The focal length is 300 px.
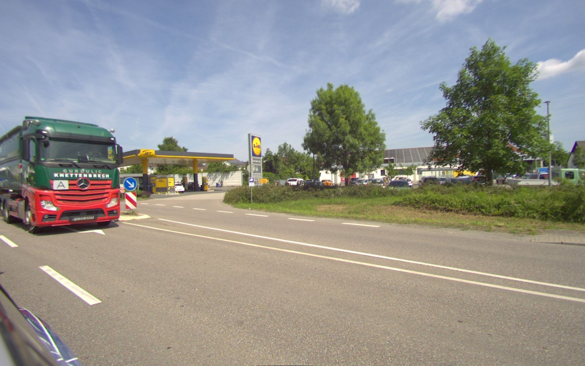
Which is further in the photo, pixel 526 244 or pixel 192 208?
pixel 192 208

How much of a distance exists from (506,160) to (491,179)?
6.93 feet

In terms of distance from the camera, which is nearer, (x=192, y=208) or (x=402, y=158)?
(x=192, y=208)

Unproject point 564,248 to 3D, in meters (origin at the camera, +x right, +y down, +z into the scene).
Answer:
(5.87, 1.38, 6.45)

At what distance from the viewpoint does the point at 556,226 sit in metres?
9.17

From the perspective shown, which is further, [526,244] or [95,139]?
[95,139]

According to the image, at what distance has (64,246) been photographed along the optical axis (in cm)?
787

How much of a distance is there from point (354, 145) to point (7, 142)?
17107 mm

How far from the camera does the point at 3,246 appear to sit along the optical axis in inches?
323

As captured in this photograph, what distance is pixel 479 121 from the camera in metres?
17.7

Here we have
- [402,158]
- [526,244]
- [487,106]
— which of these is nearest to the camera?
[526,244]

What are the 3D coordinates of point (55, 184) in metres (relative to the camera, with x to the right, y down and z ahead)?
(-7.83, 0.08, 10.25)

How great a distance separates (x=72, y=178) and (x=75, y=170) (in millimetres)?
296

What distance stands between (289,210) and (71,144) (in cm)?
1069

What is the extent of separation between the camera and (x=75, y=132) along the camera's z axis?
1109cm

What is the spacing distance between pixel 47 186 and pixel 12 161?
3277 mm

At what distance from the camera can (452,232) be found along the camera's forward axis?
8990 mm

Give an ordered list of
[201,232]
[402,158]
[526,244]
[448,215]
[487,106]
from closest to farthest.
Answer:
[526,244] → [201,232] → [448,215] → [487,106] → [402,158]

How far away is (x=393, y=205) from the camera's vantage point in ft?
52.6

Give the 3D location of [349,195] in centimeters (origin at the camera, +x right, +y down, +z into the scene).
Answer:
(401, 85, 1987)

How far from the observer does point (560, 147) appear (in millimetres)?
17022

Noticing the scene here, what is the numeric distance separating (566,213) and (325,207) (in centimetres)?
1063

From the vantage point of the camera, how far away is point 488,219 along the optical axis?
1203cm
